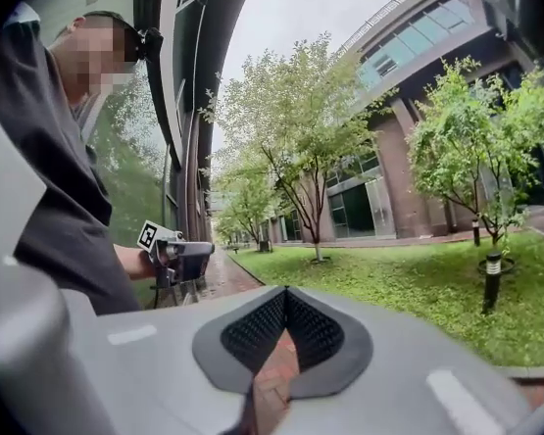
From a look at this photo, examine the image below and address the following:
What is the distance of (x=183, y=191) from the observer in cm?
265.8

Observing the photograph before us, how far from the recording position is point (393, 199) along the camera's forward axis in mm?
4679

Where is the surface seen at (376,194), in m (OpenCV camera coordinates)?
(4.406, -0.979, 5.336)

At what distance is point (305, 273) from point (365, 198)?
15.685 feet

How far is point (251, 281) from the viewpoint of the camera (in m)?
3.533

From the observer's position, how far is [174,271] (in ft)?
1.010

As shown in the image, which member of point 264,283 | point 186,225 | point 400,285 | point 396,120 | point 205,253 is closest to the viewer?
point 205,253

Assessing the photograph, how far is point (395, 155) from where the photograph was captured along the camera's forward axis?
14.305ft

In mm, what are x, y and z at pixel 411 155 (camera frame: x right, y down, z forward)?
(2211, -1013, 1685)

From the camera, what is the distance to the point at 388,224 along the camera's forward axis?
4942 millimetres

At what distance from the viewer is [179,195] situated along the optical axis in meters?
2.622

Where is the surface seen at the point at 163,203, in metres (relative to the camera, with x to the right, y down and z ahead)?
(-1.428, -0.181, 1.739)

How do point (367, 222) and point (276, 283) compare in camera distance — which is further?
point (367, 222)

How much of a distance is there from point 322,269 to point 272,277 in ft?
4.031

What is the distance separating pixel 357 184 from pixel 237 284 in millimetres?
6390

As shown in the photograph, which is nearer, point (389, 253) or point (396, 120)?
point (389, 253)

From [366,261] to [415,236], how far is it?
3000mm

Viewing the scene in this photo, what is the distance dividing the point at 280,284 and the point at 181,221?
2.306 meters

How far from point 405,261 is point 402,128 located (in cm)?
482.9

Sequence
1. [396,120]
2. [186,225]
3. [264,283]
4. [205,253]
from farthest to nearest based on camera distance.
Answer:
[396,120]
[264,283]
[186,225]
[205,253]

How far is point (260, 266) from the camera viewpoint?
4778 millimetres

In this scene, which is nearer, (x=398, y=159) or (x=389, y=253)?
(x=389, y=253)

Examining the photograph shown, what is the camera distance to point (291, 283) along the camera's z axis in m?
2.865
